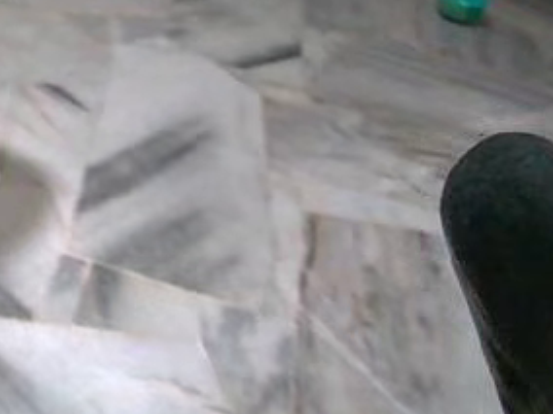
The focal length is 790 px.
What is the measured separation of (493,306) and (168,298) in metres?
1.047

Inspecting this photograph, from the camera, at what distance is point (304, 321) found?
3.817 feet

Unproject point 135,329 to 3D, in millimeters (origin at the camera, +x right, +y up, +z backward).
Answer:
(-191, -165, -1067)

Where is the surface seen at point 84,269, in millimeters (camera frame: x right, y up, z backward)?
(-276, -90, -1121)

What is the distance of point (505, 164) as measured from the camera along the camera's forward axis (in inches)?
3.94

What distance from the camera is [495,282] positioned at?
97 mm

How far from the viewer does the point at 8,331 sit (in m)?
1.006

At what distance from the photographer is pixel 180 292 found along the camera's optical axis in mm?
1140

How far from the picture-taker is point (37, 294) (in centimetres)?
106.5

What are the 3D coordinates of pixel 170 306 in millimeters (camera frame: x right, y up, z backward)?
(-150, -139, -1116)

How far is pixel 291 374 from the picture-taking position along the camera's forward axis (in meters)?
1.085

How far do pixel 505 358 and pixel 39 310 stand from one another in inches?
40.01

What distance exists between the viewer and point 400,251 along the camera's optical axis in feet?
4.380

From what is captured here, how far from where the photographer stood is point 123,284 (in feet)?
3.673
